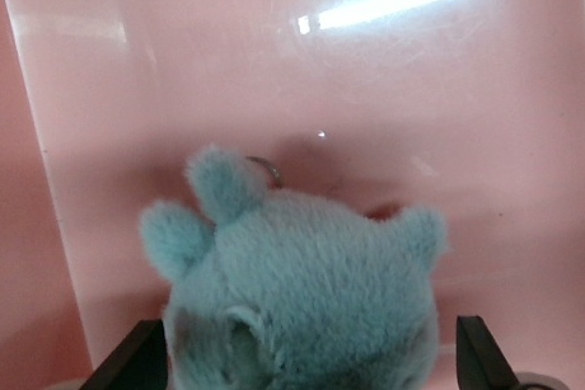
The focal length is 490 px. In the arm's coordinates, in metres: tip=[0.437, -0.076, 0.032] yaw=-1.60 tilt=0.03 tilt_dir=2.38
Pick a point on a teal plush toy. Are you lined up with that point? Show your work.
Teal plush toy: at (299, 316)
Where the gripper would land: (311, 327)
Gap right in the picture ≈ -0.002 m
Gap up in the picture ≈ 0.018 m
Picture right, in the arm's axes = (cos(yaw), sin(yaw)) = (cos(-1.60), sin(-1.60)) = (-0.029, -1.000)
Picture up, in the arm's axes = (-sin(yaw), cos(yaw)) = (1.000, -0.029)
Move = gap right * picture right + gap up * picture up = -0.002 * (-0.029, -1.000) + 0.018 * (1.000, -0.029) = (0.018, 0.001) m
Goal = tip + move = (0.437, -0.076) + (0.018, 0.001) = (0.455, -0.075) m
Distance to move = sqrt(0.018^2 + 0.001^2) = 0.018 m
Lined up (within 0.02 m)? 0.018 < 0.02, so yes
